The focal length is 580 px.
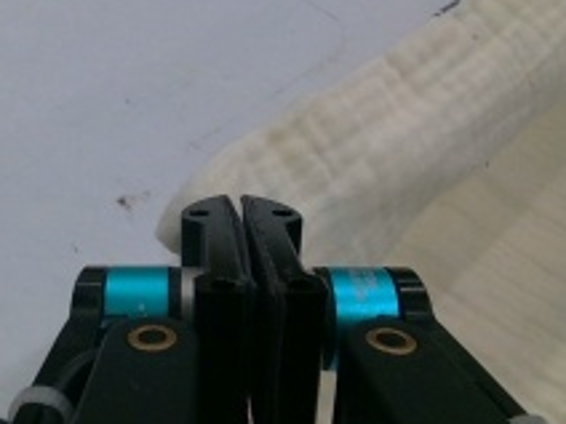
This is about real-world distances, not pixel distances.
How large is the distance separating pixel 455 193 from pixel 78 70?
0.566ft

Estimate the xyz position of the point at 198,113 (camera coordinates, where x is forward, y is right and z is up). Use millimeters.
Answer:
(252, -37, 43)

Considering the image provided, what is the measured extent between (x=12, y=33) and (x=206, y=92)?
10.4 centimetres

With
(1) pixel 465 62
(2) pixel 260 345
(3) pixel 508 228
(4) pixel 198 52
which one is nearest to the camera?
(2) pixel 260 345

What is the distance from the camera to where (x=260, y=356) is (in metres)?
0.085

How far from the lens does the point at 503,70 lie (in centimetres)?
21.3

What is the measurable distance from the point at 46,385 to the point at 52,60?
229mm

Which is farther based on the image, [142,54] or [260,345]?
[142,54]

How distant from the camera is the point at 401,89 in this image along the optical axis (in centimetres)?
18.6

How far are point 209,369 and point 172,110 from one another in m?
0.187

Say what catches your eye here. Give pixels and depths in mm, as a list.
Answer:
- cloth (417, 124): 185 mm

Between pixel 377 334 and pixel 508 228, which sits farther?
pixel 508 228

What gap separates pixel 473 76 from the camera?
0.673ft

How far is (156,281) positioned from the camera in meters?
0.087

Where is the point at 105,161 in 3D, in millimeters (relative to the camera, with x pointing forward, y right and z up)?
(225, -71, 21)

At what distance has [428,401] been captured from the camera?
6.5 centimetres

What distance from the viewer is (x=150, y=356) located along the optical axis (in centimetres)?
6.8

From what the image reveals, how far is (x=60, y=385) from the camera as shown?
0.069 meters
